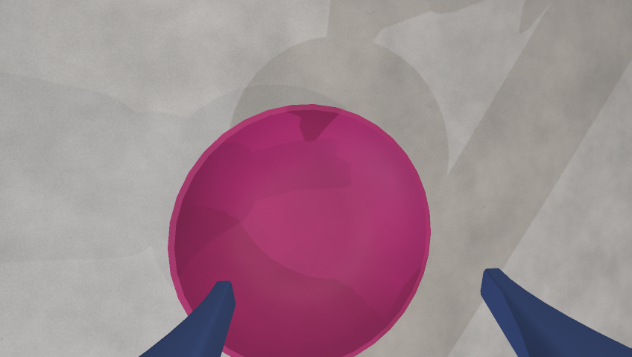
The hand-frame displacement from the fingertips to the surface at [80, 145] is 142 millimetres left, 44 millimetres up and 57 millimetres forward.
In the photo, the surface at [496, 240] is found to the right of the gripper.
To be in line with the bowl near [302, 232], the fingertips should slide 26 millimetres left.
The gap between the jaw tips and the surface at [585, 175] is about 250 millimetres.
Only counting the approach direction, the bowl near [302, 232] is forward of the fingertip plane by 67 millimetres.
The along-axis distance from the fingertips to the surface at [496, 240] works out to 105 millimetres.
